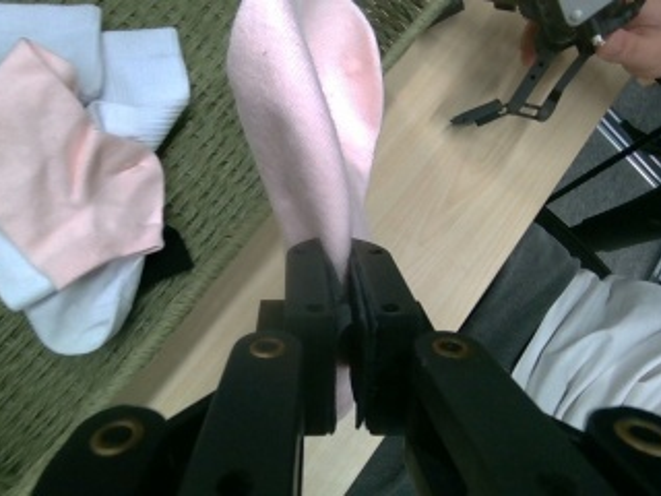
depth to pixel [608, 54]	34 cm
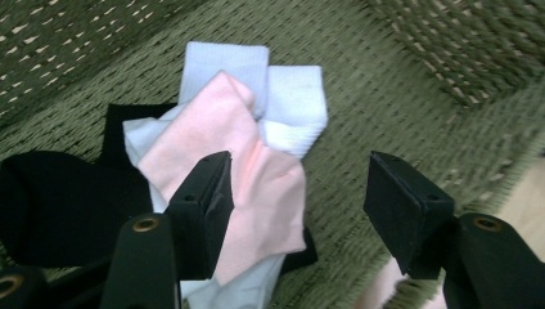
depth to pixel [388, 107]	26 cm
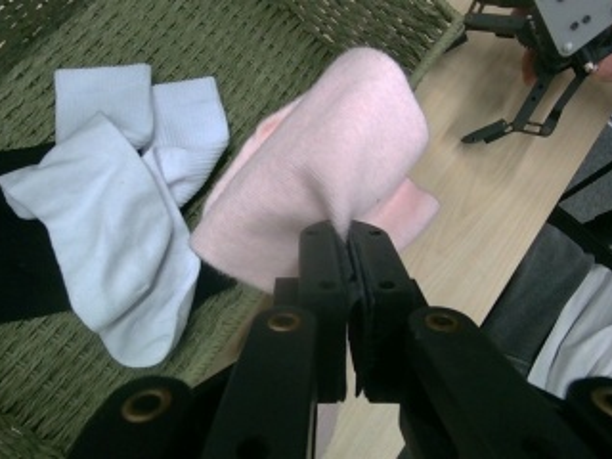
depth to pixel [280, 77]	35 cm
